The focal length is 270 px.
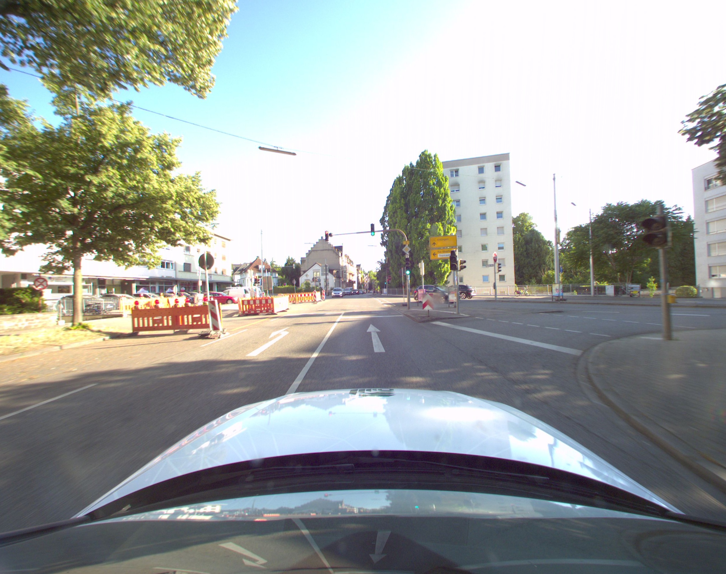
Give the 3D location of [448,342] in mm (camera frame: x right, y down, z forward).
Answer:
(2209, 1555, 7504)

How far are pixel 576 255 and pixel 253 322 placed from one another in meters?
33.6

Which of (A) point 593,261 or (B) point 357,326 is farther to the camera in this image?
(A) point 593,261

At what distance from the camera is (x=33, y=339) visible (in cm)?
916

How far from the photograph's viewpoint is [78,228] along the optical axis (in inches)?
416

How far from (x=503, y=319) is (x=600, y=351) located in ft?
20.2

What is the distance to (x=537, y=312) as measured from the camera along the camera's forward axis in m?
14.5

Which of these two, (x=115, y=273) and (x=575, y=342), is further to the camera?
(x=115, y=273)

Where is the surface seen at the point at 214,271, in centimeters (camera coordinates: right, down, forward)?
(-2929, -266, 5182)

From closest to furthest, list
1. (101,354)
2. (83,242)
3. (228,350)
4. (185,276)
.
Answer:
(228,350) < (101,354) < (83,242) < (185,276)

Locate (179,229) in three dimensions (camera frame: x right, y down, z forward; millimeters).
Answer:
(-7951, -2317, 11431)

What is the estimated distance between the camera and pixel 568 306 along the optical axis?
17.4 metres

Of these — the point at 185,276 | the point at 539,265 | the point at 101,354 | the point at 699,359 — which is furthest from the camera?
the point at 539,265

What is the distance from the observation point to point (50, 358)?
24.5ft

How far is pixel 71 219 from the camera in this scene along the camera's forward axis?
1044 cm

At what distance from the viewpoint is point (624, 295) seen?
27.1 metres

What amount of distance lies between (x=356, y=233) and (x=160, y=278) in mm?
31124

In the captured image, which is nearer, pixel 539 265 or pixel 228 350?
pixel 228 350

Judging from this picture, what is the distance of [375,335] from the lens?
28.6 ft

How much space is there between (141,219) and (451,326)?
12792mm

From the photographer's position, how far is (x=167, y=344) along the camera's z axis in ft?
28.8

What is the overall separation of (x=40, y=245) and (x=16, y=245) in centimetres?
325

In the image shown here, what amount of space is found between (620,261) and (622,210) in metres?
5.47
